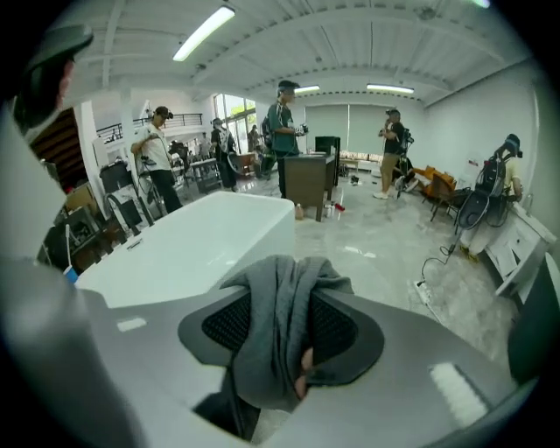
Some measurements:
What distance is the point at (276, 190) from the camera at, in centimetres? Roughly 269.8 cm.
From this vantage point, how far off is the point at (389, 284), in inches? Roughly 30.3 in.
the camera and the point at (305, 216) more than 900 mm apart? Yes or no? Yes.
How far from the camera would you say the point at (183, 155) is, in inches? Roughly 104.8 in.
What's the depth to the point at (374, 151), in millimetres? Roughly 3927 mm.
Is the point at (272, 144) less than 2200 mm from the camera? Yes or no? Yes.
